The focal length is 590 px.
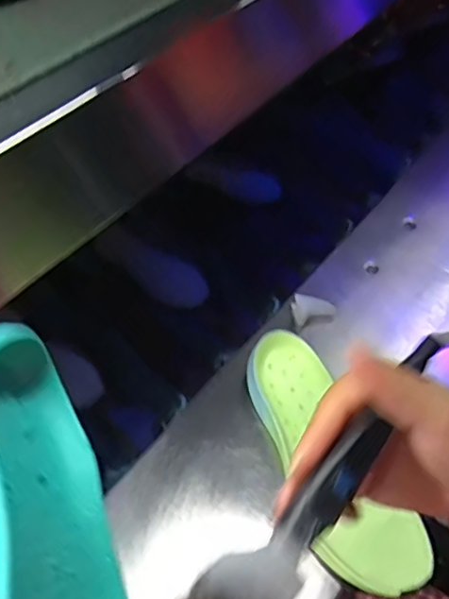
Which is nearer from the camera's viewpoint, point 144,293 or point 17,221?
point 17,221

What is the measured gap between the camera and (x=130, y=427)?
83.8cm

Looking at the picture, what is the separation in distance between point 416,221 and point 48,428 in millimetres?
704

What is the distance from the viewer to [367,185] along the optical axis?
1.070m

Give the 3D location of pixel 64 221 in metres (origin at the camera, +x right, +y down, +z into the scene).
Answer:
(-0.210, -0.103, 0.779)

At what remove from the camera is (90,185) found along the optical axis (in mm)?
790

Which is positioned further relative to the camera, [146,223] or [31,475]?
[146,223]

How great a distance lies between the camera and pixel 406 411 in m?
0.253

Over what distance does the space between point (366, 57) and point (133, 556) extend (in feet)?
3.296

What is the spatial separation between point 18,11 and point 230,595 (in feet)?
1.414

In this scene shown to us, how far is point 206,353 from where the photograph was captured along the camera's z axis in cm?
88.2

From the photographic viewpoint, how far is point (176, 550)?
604mm

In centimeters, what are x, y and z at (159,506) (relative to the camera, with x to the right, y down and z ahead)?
(-6.6, 21.1, 62.5)

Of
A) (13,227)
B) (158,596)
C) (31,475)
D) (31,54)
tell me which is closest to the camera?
(31,475)

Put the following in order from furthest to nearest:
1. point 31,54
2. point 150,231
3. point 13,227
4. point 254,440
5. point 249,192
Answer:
point 249,192, point 150,231, point 13,227, point 254,440, point 31,54

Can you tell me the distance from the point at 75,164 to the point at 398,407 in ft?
2.063

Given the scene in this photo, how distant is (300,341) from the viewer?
68.2 centimetres

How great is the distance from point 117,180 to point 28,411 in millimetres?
548

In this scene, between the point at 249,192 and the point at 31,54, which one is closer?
the point at 31,54

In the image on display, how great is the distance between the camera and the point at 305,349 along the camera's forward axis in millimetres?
679

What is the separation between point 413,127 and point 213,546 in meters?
0.859

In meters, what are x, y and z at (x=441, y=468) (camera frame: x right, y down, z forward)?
(0.097, 0.075, 0.265)

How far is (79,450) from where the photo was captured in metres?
0.298
